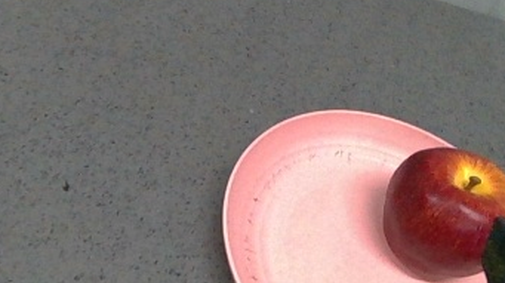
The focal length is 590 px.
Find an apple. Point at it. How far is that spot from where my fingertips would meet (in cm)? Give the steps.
Where the fingertips would meet: at (239, 236), depth ≈ 10.2 cm
Apple: at (445, 197), depth ≈ 34.5 cm
Ahead = object depth − fingertip depth = 34.5 − 10.2 = 24.3 cm
Right of the fingertips ≈ 14.5 cm
Down from the fingertips ≈ 2.2 cm
Straight-line distance = √(ahead² + right² + down²) = √(24.3² + 14.5² + 2.2²) = 28.4 cm
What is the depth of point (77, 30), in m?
0.49
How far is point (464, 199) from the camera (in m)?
0.34
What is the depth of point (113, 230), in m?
0.37
